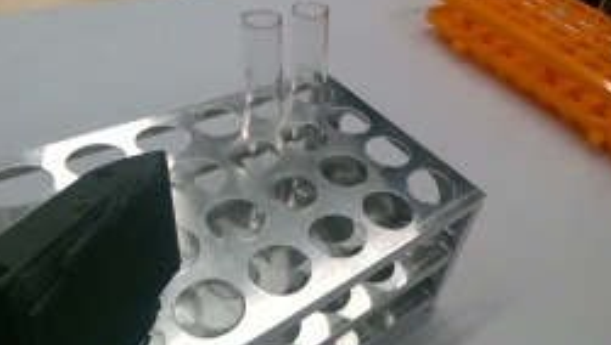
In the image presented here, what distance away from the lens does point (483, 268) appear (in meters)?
0.266

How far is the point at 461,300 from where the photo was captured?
0.250 meters

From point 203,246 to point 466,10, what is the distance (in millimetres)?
336

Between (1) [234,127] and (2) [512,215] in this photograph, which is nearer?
(1) [234,127]

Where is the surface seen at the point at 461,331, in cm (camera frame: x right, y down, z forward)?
(7.2, 7.4, 23.7)

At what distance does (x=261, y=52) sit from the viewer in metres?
0.201

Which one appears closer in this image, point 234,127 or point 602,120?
point 234,127

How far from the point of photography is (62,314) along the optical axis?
66 millimetres

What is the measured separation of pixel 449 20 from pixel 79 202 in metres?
0.418

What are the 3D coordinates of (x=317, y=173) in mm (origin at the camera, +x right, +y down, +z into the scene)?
(5, 0, 194)

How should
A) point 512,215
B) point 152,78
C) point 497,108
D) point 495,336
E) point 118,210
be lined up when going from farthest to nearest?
1. point 497,108
2. point 152,78
3. point 512,215
4. point 495,336
5. point 118,210

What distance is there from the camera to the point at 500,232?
288 mm

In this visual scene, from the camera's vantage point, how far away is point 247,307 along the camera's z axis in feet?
0.494

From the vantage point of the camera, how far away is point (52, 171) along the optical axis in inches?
7.13

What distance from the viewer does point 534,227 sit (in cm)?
29.4

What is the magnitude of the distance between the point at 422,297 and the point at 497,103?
8.42 inches

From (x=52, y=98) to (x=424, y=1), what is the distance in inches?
13.71

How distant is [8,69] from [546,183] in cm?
34.1

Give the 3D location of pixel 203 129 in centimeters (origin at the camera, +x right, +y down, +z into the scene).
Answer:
(-3.9, -1.7, 21.5)

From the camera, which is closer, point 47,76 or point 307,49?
point 307,49

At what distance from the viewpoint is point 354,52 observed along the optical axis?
41.9cm

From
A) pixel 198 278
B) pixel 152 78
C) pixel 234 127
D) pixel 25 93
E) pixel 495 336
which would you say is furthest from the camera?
pixel 152 78

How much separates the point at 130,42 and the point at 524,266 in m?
0.299
